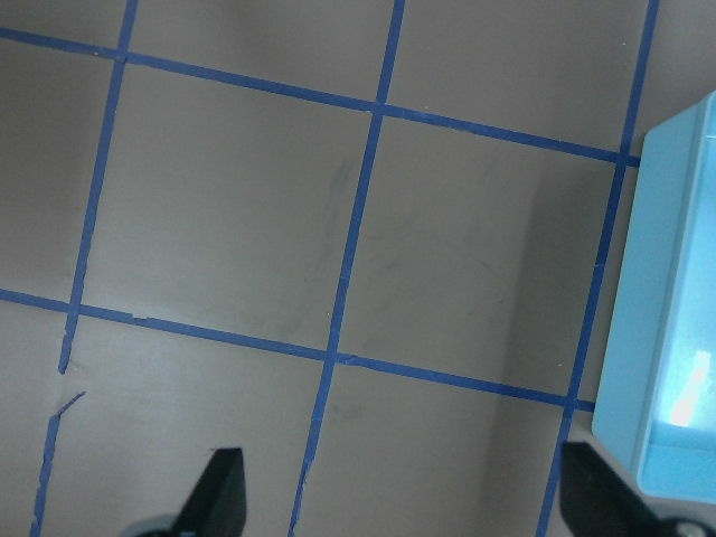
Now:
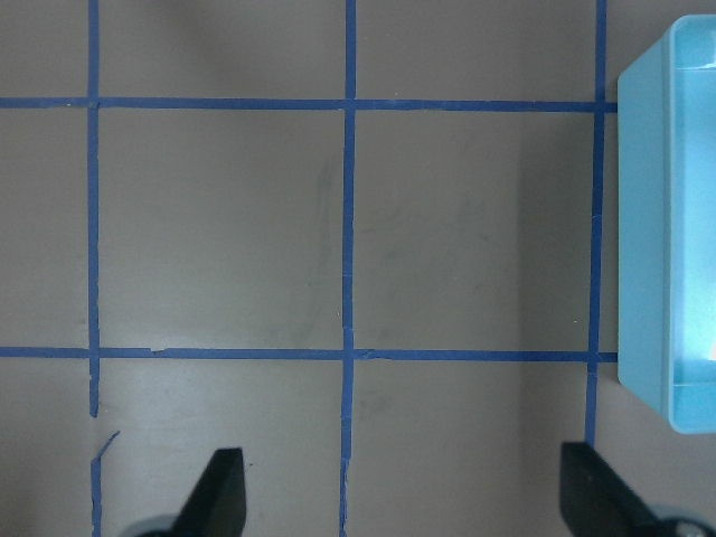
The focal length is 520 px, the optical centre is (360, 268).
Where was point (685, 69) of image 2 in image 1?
[711, 139]
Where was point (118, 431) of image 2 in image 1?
[83, 392]
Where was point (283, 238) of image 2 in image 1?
[287, 229]
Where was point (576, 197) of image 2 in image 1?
[583, 243]
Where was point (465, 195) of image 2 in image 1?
[476, 220]
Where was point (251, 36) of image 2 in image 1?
[293, 21]
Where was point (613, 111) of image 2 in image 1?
[635, 166]
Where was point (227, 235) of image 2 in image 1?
[232, 215]
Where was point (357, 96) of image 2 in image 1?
[387, 102]
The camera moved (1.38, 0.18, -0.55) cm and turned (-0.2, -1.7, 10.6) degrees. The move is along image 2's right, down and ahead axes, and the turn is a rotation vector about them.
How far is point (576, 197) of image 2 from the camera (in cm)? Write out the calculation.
Same point in image 1: (583, 243)
Lens distortion: small
With the camera's turn undone = (583, 243) rotated by (0.2, 1.7, -10.6) degrees = (593, 198)
Parallax in x = 593 - 576 = 17 px
Pixels from centre = 593 - 360 = 233 px
Depth = (focal length * move right - pixels from centre * move ahead) / parallax = (520 * 1.38 - 233 * (-0.55)) / 17 = (717.6 - (-128.15)) / 17 = 845.75 / 17 = 49.8 cm
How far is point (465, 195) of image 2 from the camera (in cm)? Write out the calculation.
Same point in image 1: (476, 220)
Lens distortion: small
With the camera's turn undone = (476, 220) rotated by (0.2, 1.7, -10.6) degrees = (481, 196)
Parallax in x = 481 - 465 = 16 px
Pixels from centre = 481 - 360 = 121 px
Depth = (focal length * move right - pixels from centre * move ahead) / parallax = (520 * 1.38 - 121 * (-0.55)) / 16 = (717.6 - (-66.55)) / 16 = 784.15 / 16 = 49.0 cm
